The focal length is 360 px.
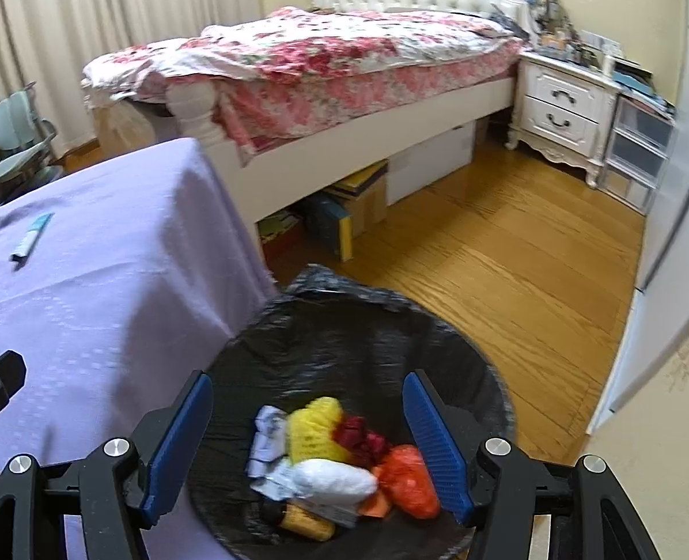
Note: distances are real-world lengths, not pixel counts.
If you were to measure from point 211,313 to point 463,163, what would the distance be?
4.919ft

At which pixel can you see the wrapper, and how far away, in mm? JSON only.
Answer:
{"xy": [31, 238], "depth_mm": 241}

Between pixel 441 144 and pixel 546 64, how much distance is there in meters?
0.77

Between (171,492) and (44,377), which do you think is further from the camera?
(44,377)

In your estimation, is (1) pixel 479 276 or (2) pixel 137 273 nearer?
(2) pixel 137 273

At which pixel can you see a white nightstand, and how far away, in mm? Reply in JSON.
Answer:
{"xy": [567, 112], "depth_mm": 1321}

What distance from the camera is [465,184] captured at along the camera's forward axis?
140.1cm

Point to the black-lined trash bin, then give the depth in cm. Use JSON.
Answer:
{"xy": [423, 330], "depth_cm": 33.2}

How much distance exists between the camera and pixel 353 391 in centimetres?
34.1

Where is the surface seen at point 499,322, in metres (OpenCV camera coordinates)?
(0.425, 0.112, 0.904)

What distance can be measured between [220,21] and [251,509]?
3359mm

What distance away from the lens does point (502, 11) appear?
142.5 cm

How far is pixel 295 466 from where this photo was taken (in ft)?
0.84

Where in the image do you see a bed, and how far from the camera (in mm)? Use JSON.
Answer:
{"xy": [337, 65], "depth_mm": 722}

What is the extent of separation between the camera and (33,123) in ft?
4.83

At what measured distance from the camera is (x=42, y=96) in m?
1.64

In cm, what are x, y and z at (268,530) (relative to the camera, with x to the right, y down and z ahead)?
(-5.8, 20.9, 23.7)

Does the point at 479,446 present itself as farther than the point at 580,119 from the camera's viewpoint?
No

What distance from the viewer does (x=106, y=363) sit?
5.78 inches

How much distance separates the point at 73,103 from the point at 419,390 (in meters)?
3.05

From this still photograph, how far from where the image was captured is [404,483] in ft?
0.79
